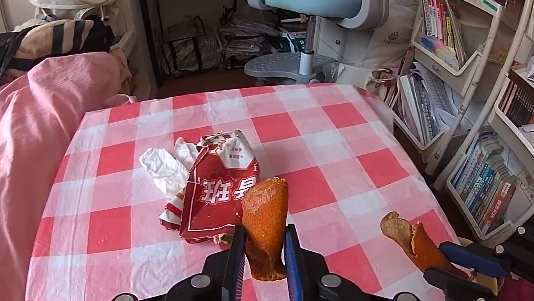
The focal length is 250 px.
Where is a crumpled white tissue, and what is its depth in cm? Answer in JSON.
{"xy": [164, 164], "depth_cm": 28.6}
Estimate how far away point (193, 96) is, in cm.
39.5
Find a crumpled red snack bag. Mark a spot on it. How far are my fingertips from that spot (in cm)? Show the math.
Where the fingertips would meet: pixel (261, 235), depth ≈ 13.1 cm
Crumpled red snack bag: pixel (217, 190), depth ≈ 25.9 cm
Ahead = object depth − fingertip depth = 25.9 − 13.1 = 12.8 cm
Right of the fingertips ≈ -4.5 cm
Down from the fingertips ≈ -1.3 cm
Distance = √(ahead² + right² + down²) = √(12.8² + (-4.5)² + (-1.3)²) = 13.6 cm
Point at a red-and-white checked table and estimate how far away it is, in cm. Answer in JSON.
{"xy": [107, 230], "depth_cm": 23.3}
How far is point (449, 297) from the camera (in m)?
0.111
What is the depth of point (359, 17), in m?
0.538
